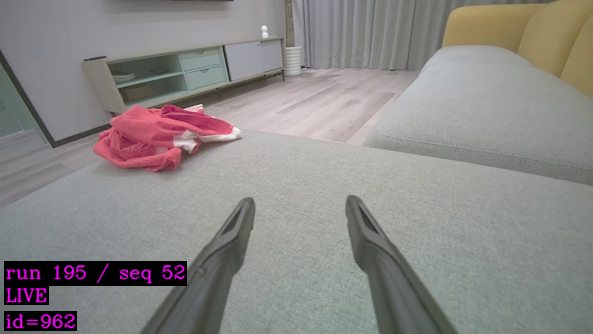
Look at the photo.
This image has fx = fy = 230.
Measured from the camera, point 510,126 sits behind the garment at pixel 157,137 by 102 mm.
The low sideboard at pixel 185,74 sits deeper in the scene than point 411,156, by 1550 mm.
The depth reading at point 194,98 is 2343 mm.
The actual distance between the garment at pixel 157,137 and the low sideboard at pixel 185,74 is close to 1922 mm.
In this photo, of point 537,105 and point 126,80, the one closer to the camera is point 537,105.
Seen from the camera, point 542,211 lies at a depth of 210 mm.
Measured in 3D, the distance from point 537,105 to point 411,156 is 443 mm.
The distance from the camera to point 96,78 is 1576 mm.
